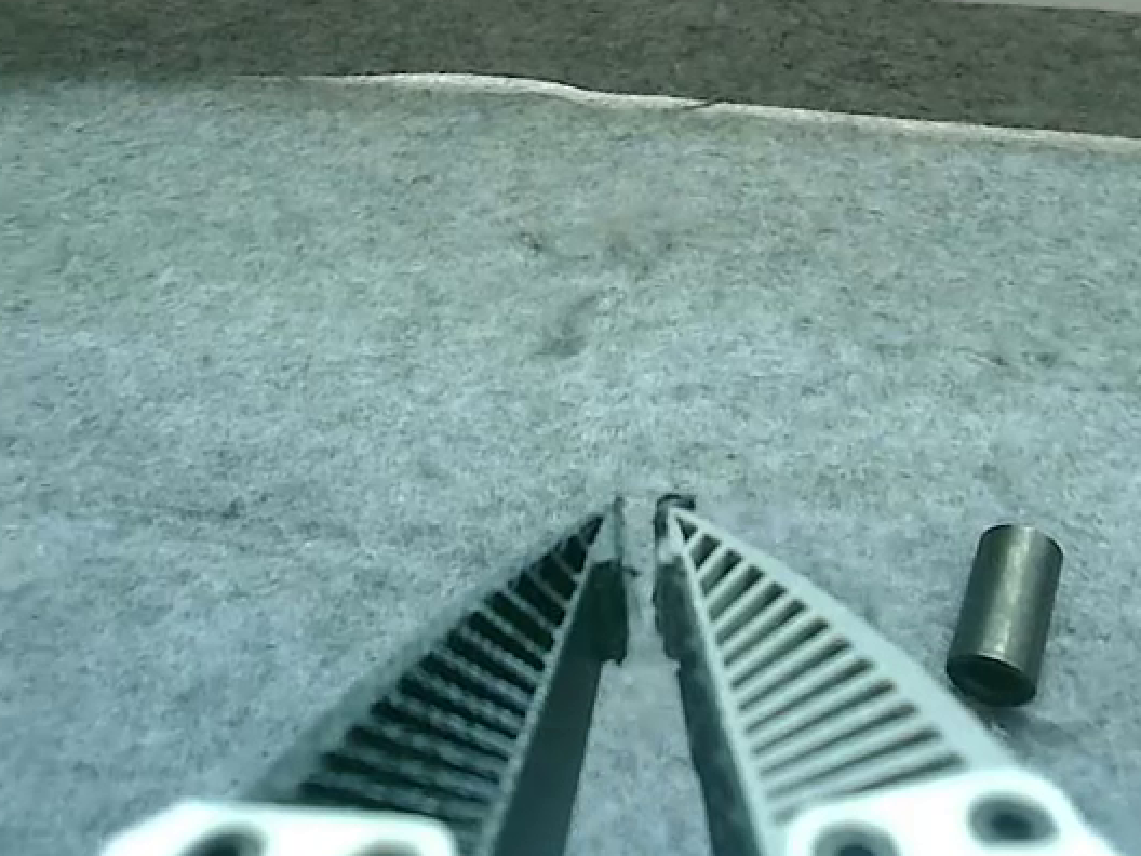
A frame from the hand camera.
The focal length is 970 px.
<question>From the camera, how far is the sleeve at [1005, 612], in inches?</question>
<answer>Depth: 7.8 inches.</answer>
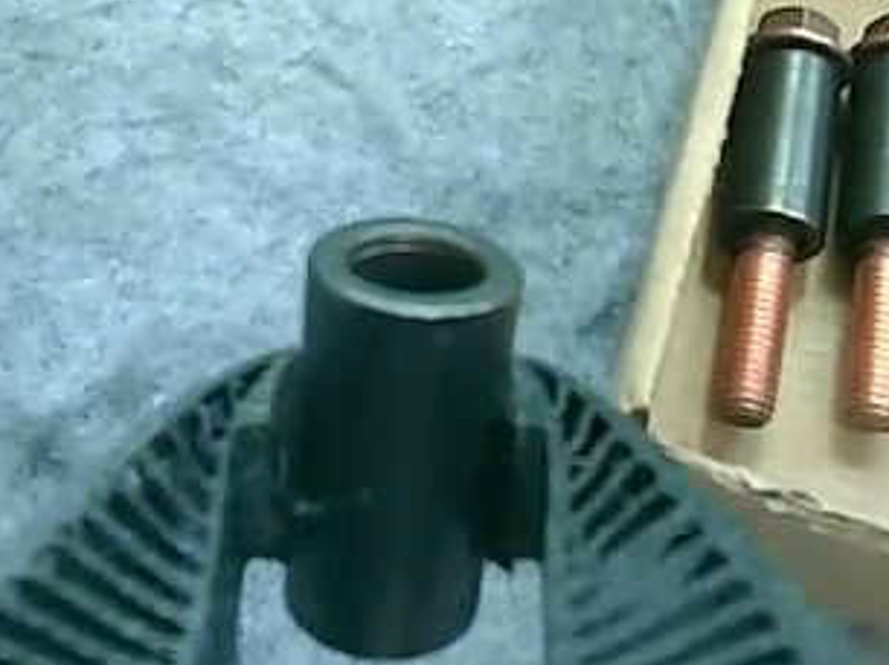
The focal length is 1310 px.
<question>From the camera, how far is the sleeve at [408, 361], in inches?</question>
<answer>Depth: 4.4 inches.</answer>
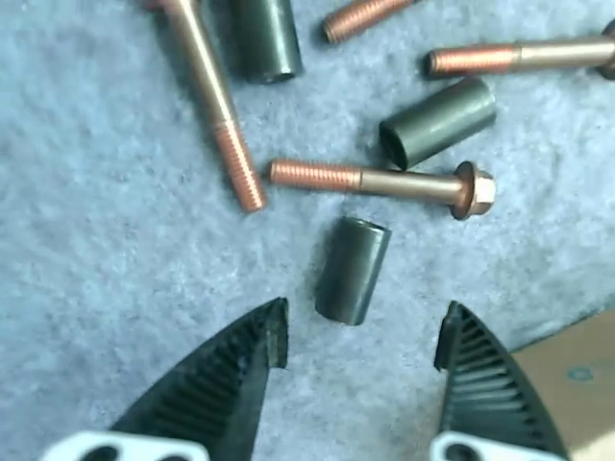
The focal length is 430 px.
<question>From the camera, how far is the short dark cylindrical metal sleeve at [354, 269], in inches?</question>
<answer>Depth: 5.6 inches.</answer>
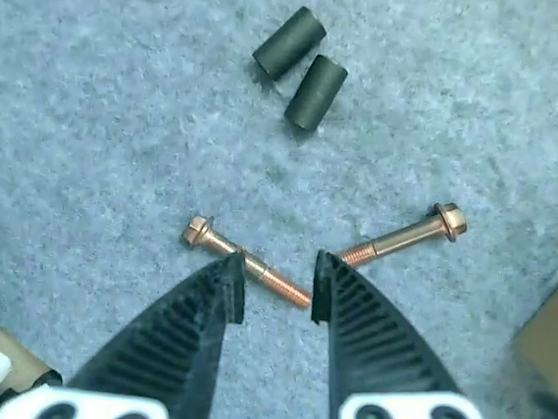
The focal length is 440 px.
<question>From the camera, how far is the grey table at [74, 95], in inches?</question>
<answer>Depth: 9.2 inches.</answer>
